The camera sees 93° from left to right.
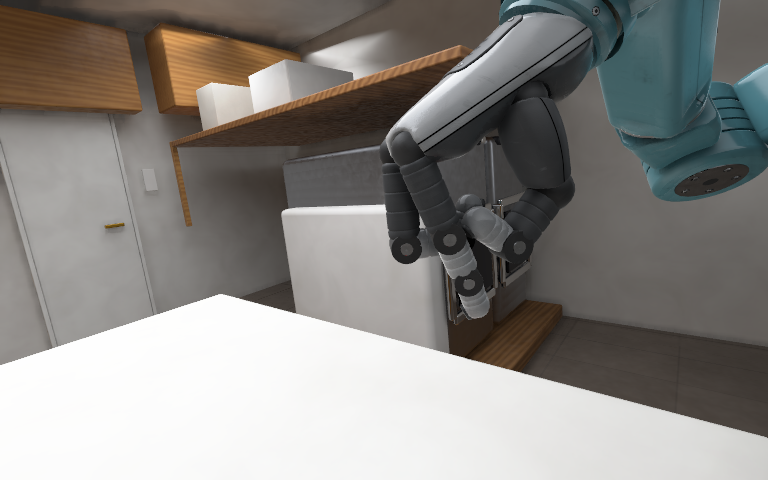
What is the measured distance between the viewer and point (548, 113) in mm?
160

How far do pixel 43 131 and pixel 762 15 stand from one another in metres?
4.672

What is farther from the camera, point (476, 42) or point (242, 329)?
point (476, 42)

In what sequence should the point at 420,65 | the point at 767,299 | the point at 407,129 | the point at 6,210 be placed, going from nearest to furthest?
the point at 407,129 < the point at 420,65 < the point at 767,299 < the point at 6,210

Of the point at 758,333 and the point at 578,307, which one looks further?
the point at 578,307

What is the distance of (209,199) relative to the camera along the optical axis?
153.53 inches

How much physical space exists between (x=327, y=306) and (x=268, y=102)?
1.711 meters

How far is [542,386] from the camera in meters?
0.490

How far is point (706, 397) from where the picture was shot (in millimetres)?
1778

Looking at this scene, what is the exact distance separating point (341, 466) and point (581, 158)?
8.879ft

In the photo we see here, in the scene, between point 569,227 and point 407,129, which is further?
point 569,227

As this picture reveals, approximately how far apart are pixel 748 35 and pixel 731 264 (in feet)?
4.108

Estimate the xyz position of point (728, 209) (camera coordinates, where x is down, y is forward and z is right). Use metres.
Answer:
(-0.177, 2.132, 1.995)

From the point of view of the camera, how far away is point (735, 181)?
358 mm

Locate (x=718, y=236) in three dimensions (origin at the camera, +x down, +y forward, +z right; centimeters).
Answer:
(-2.1, 218.4, 198.4)

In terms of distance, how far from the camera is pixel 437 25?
301.4 centimetres

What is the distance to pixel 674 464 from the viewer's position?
35.1cm

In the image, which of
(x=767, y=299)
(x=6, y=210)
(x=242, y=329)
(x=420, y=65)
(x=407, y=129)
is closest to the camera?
(x=407, y=129)

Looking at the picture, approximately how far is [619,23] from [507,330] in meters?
2.514

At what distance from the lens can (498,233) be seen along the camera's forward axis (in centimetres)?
17.7

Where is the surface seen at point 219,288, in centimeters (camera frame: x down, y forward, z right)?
(52.9, 401.7, -179.4)

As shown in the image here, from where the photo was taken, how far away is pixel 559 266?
9.159 ft

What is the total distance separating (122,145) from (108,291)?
1294mm
